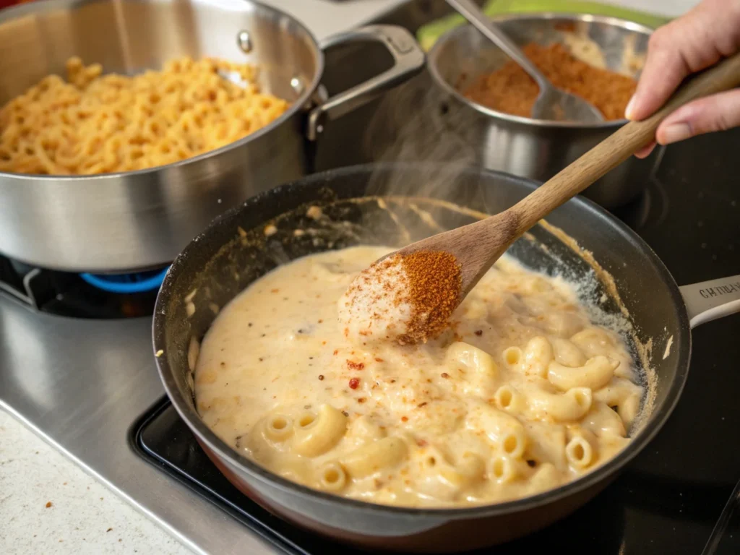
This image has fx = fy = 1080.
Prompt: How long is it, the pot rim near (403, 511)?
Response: About 0.247 m

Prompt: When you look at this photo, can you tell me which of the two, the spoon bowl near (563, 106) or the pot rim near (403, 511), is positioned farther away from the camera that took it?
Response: The spoon bowl

